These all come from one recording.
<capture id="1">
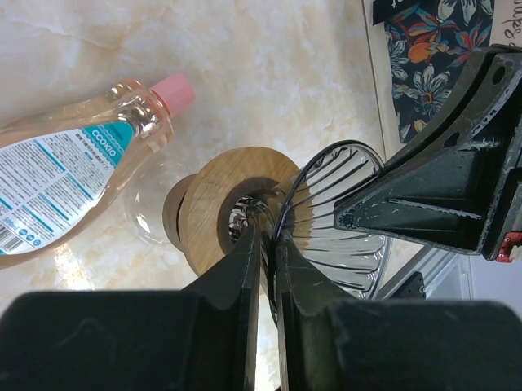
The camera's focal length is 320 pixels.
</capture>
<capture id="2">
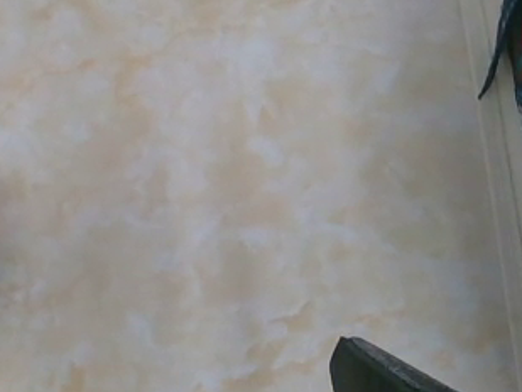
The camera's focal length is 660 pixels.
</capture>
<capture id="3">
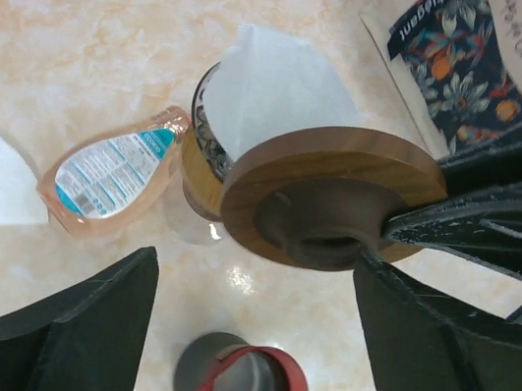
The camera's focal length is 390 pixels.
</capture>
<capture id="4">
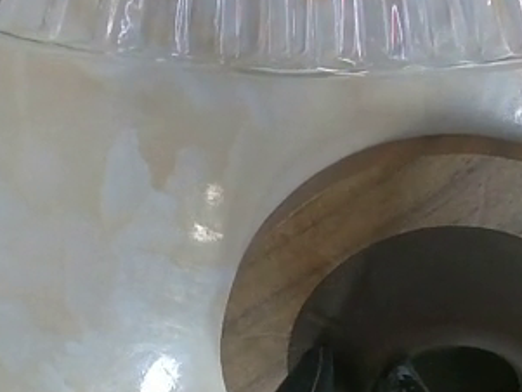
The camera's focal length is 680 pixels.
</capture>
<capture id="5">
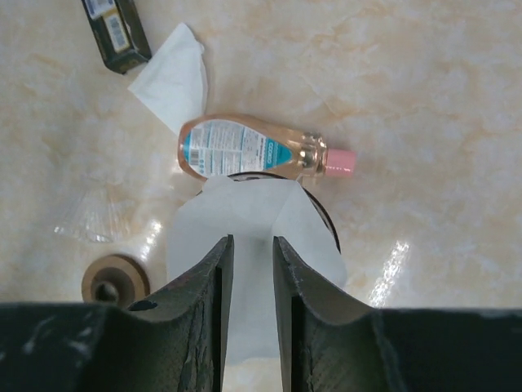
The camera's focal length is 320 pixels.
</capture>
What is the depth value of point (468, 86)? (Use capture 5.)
358 millimeters
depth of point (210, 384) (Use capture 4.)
168 millimeters
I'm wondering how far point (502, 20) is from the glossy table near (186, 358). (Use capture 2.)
257 millimeters
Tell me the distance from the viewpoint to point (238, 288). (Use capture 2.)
399 millimeters
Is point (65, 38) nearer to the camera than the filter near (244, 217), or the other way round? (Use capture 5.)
The filter near (244, 217)
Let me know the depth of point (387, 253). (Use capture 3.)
185 millimeters
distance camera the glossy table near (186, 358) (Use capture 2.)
387 millimeters
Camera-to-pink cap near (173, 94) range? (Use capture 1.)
273 millimeters
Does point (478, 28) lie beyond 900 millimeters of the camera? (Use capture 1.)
Nope
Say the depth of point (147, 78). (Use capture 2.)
454 millimeters
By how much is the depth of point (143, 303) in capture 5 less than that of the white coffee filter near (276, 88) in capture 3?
195 millimeters
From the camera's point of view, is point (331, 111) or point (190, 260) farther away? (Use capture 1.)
Point (331, 111)
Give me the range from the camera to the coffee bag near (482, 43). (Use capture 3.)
498 millimeters
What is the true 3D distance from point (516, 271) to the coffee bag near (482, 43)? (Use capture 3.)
439 millimeters
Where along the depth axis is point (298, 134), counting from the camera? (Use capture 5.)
356 millimeters
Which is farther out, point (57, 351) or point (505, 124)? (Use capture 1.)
Point (505, 124)
